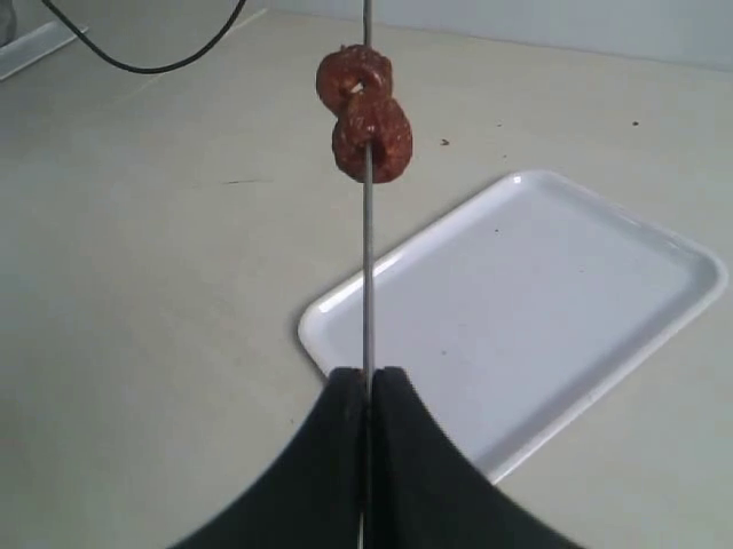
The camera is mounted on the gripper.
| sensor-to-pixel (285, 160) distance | 24.6 inches |
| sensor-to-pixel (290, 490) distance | 2.9 inches |
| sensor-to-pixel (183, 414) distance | 16.2 inches |
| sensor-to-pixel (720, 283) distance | 14.6 inches |
